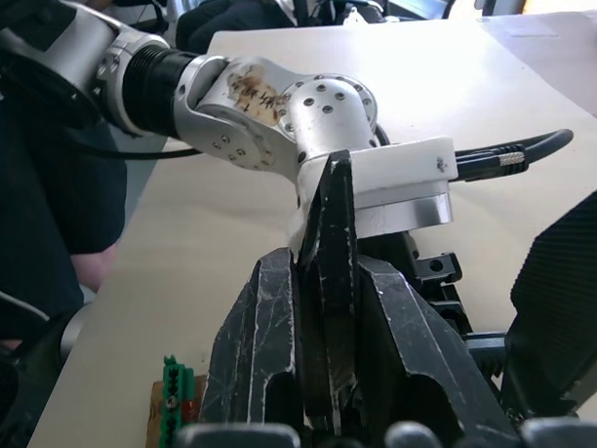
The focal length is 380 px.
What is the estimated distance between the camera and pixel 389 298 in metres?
0.071

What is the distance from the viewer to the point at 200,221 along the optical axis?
0.878 feet

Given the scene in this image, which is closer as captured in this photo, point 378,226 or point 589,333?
point 589,333

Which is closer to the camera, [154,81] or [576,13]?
[154,81]

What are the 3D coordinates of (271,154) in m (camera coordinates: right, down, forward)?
(-0.015, -0.040, 0.221)

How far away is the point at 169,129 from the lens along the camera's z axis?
238 millimetres

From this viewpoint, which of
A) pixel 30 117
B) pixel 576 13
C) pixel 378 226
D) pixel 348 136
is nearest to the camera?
pixel 378 226

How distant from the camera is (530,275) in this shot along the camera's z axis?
9.6 centimetres

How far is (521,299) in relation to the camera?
10.1cm

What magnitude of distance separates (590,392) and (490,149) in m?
0.070

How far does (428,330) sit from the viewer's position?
64mm

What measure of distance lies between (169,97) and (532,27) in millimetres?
576

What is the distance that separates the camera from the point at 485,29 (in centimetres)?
55.3

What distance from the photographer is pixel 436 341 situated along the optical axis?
62 millimetres

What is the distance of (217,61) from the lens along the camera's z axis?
0.226m

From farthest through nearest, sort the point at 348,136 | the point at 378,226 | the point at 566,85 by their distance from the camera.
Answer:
1. the point at 566,85
2. the point at 348,136
3. the point at 378,226

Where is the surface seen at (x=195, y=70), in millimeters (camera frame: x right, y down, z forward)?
(-59, -88, 219)

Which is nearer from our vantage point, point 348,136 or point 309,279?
point 309,279

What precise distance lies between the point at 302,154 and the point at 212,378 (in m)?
0.146

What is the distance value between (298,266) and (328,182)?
0.064 ft

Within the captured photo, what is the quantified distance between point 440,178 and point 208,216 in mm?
191

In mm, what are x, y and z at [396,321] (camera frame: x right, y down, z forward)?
(17, 16, 65)

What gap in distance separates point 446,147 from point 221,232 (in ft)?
0.576
